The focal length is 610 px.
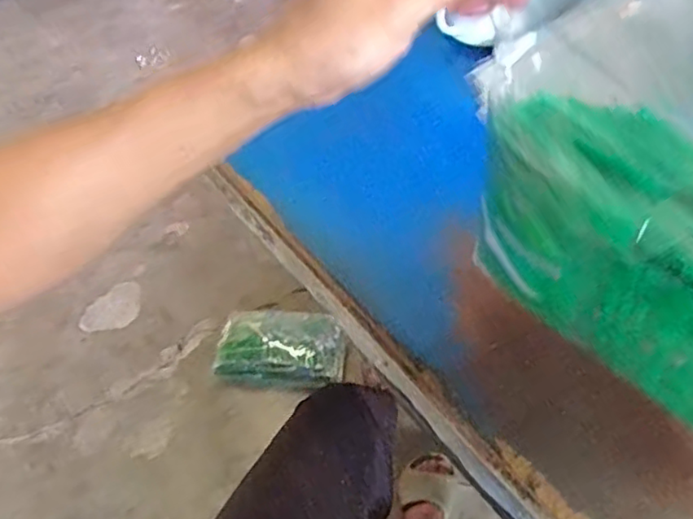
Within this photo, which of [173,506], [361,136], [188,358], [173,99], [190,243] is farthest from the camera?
[190,243]

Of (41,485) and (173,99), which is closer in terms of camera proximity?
(173,99)

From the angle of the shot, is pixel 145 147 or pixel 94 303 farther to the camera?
pixel 94 303

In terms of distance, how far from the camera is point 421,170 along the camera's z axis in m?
0.803

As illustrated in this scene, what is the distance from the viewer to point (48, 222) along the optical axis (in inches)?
13.73

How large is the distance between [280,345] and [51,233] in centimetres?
97.6

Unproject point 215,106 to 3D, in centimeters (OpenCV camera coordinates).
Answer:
(-7.0, -8.1, 33.1)

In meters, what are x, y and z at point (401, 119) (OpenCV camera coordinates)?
(0.072, -0.181, 0.794)

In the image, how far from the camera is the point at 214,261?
1.551 metres

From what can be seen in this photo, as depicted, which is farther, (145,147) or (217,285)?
(217,285)

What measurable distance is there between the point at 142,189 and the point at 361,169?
0.491 metres

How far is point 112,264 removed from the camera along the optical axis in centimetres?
149.6

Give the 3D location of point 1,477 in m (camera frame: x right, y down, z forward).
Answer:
(-0.682, 0.431, 1.254)

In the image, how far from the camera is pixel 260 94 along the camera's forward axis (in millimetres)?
329

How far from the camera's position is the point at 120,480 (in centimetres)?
123.7

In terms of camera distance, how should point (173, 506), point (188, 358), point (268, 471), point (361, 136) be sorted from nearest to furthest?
point (268, 471)
point (361, 136)
point (173, 506)
point (188, 358)

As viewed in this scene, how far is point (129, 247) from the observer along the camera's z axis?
1.532 metres

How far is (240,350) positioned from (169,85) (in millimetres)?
1043

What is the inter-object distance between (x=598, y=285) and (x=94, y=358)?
1.305 meters

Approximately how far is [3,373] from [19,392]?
0.074 m

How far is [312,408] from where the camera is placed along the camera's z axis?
2.439 feet

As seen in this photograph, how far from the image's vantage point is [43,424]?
1314 mm

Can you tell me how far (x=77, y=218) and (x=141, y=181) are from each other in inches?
1.60
